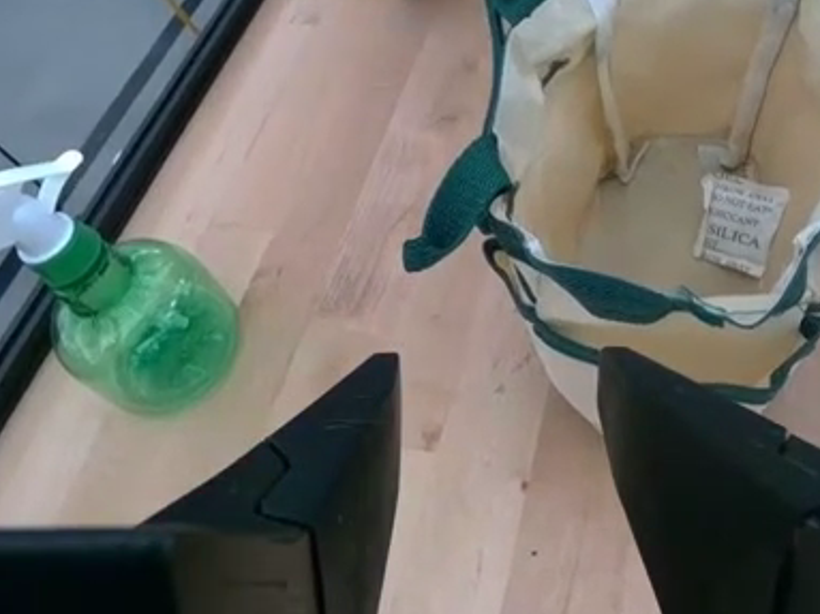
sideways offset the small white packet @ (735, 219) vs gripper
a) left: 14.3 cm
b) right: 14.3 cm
b
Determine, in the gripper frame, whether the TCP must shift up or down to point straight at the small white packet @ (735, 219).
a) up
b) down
b
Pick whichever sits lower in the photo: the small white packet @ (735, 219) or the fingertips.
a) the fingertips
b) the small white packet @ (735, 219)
a
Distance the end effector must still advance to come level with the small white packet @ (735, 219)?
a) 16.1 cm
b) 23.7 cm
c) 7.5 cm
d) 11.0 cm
b
